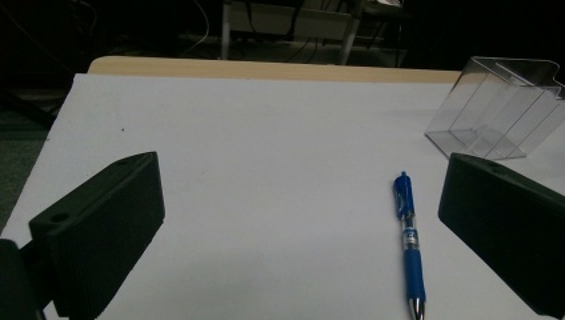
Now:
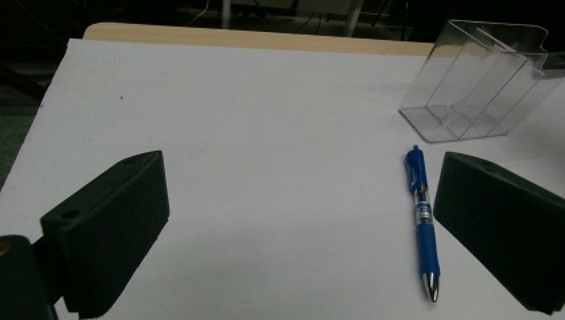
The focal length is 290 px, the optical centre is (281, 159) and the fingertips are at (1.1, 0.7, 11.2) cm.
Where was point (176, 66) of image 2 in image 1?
[175, 97]
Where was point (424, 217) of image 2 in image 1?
[411, 243]
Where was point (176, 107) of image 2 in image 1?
[175, 137]
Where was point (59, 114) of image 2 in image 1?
[64, 147]
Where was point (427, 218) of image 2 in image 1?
[413, 243]
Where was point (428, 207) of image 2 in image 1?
[415, 232]
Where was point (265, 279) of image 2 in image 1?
[254, 304]
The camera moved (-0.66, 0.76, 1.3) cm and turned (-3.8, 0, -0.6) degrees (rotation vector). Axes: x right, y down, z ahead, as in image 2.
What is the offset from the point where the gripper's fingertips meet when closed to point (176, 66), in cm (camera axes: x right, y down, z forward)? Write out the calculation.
Match in image 1: (175, 97)
Lens distortion: small
Without the rotation = (175, 97) rotated by (3.8, 0, 0.6) degrees = (174, 75)
Parallax in y = 75 − 66 = 9 px, too small to triangulate
Depth ≈ 31.2 cm
Right of the camera = (x − centre x) × depth ÷ focal length = (176 − 281) × 31.2 ÷ 290 = -11.3 cm
Down from the camera = (y − centre y) × depth ÷ focal length = (66 − 159) × 31.2 ÷ 290 = -10.0 cm
Offset = (right, down, depth) − fingertips = (-11.3, -10.0, 31.2) − (1.1, 0.7, 11.2) = (-12.4, -10.7, 20.0) cm
Between the fingers? no
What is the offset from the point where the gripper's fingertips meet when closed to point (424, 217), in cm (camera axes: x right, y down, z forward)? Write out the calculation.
Match in image 1: (411, 243)
Lens distortion: small
Without the rotation = (411, 243) rotated by (3.8, 0, 0.6) degrees = (408, 224)
Parallax in x = 408 − 424 = -16 px
Pixels from centre = 408 − 281 = 127 px
Depth = (focal length × move right − pixels from centre × move ahead) ÷ parallax = (290 × (-0.66) − 127 × 1.3) ÷ (-16) = (-191.4 − 165.1) ÷ (-16) = -356.5 ÷ (-16) = 22.3 cm
Right of the camera ≈ 11.2 cm
Down from the camera ≈ 4.5 cm
Offset = (right, down, depth) − fingertips = (11.2, 4.5, 22.3) − (1.1, 0.7, 11.2) = (10.1, 3.8, 11.1) cm
Between the fingers? no
